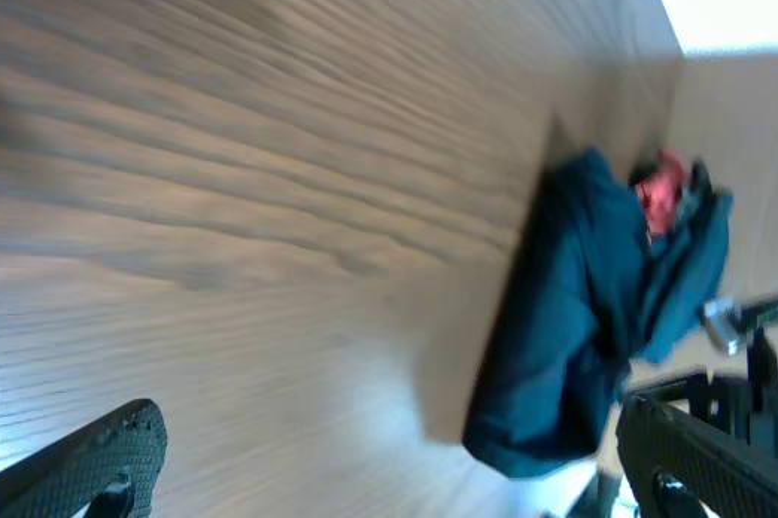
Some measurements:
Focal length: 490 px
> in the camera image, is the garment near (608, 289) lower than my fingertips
No.
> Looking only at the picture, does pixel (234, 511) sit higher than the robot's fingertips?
No.
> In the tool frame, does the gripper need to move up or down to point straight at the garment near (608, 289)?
You'd move down.
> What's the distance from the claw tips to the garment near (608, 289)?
The gap is 370 millimetres.
